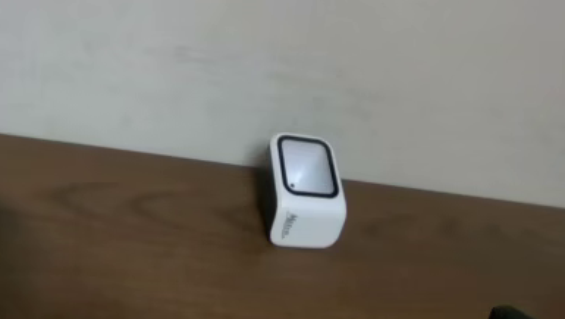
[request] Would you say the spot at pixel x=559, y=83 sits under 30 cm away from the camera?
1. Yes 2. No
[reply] 2
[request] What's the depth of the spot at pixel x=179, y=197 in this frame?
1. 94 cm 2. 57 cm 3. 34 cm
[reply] 2
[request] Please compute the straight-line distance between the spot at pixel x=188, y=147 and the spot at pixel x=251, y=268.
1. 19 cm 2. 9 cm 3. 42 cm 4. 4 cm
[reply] 1
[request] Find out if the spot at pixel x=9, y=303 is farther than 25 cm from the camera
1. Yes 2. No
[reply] 1
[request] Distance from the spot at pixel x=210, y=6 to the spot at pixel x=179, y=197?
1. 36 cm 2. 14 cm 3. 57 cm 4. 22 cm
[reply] 4
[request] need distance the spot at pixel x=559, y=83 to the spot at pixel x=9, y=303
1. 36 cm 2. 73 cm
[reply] 2
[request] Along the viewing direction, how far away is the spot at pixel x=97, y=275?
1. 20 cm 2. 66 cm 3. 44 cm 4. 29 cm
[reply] 3
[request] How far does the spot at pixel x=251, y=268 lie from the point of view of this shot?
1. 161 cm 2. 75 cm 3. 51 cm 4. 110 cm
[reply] 3
